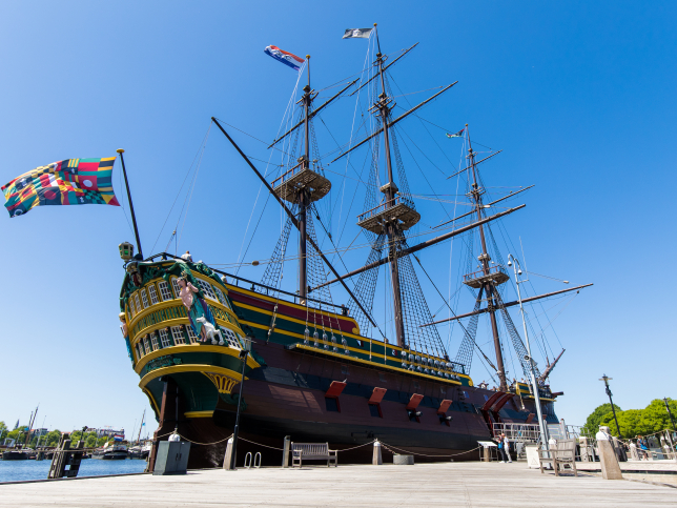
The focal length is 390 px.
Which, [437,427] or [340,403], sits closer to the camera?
[340,403]

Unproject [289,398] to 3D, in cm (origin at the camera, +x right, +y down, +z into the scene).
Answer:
(-191, 567, 1556)

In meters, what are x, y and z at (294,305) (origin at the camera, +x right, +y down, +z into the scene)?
(-1.97, 2.37, 18.00)

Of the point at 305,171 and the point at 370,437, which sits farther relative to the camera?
the point at 305,171

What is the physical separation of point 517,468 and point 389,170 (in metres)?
22.3

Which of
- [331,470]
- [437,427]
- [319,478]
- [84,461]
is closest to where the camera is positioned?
[319,478]

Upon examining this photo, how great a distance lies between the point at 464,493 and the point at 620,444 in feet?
39.0

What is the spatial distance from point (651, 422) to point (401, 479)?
8092 cm

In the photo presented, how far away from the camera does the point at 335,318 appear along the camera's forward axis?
1946 cm

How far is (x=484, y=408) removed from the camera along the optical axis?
26512mm

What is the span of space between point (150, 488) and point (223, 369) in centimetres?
768

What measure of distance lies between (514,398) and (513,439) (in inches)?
200

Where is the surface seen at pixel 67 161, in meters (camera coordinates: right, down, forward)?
(-8.92, -3.04, 13.26)

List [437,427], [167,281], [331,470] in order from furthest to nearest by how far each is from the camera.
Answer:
1. [437,427]
2. [167,281]
3. [331,470]

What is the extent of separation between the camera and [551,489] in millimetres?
6264

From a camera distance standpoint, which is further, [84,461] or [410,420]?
[84,461]

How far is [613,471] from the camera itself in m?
8.50

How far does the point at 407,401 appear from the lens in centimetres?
2062

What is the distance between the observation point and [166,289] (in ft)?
48.0

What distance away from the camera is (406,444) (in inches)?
759

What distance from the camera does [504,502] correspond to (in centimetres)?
461

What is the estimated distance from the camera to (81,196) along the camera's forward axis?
1325 centimetres

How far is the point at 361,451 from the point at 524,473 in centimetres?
776
